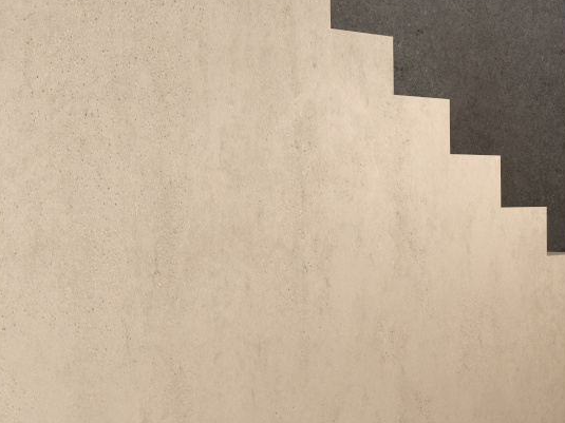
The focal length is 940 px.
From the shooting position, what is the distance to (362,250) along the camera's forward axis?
9.40 feet

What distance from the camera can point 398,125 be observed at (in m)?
2.95

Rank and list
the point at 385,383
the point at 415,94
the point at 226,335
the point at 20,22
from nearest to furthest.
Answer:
the point at 20,22 → the point at 226,335 → the point at 385,383 → the point at 415,94

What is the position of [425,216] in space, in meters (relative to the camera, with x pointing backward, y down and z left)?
(-3.02, 0.02, -0.46)

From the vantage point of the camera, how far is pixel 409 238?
2979mm

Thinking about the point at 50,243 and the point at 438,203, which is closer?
the point at 50,243

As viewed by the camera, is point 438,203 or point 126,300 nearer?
point 126,300

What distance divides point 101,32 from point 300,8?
2.09 feet

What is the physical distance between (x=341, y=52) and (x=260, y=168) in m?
0.46

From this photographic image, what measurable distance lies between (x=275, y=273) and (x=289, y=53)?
633 millimetres

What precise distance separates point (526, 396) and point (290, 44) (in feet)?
5.08

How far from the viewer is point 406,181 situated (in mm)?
2973

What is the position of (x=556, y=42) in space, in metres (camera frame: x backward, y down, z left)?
(-4.68, -0.84, -1.37)

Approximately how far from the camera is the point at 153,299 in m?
2.44

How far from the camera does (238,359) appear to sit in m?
2.59

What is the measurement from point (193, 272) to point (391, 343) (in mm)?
760

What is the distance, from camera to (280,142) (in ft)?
8.81

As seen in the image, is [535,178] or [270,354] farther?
[535,178]

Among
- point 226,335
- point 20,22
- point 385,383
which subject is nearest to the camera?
point 20,22

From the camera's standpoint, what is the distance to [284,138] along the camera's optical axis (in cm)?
269

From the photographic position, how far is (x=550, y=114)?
4655 millimetres

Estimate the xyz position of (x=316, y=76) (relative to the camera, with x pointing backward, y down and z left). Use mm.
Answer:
(-2763, -395, -100)

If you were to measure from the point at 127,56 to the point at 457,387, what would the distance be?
1.56m
